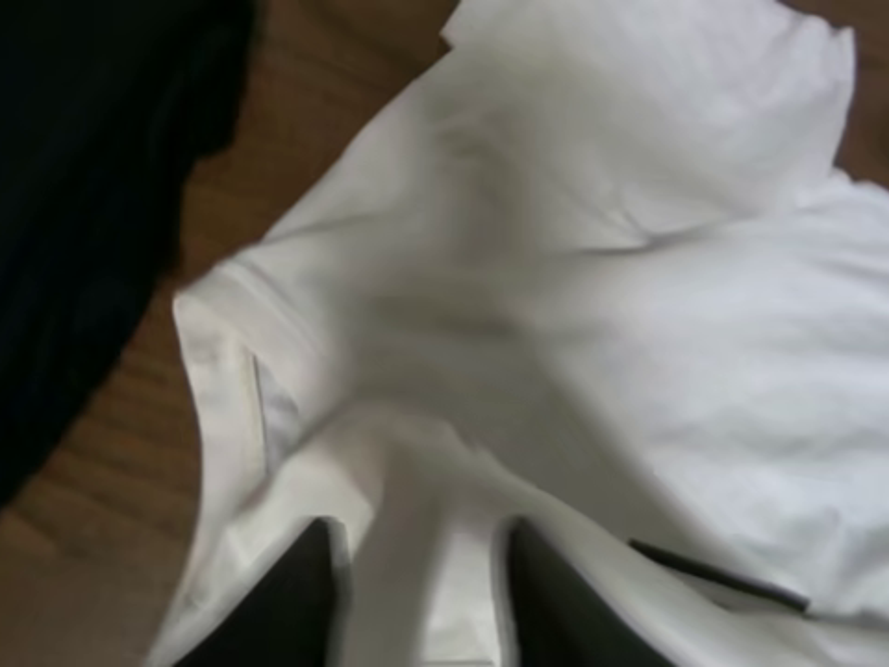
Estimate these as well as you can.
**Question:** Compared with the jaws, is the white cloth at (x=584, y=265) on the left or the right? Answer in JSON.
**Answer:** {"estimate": "right"}

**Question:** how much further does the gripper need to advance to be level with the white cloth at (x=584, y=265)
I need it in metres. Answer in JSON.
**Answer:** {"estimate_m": 0.163}

